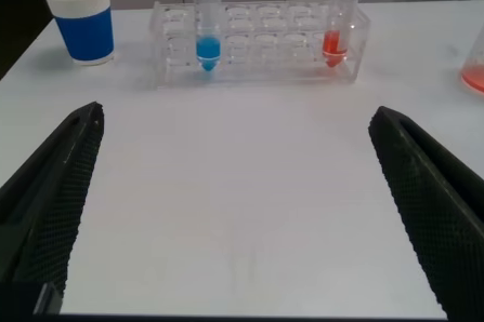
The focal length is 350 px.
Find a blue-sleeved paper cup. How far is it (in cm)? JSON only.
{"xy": [83, 12], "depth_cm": 41.1}
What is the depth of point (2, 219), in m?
0.075
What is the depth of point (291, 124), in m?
0.357
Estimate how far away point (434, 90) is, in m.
0.398
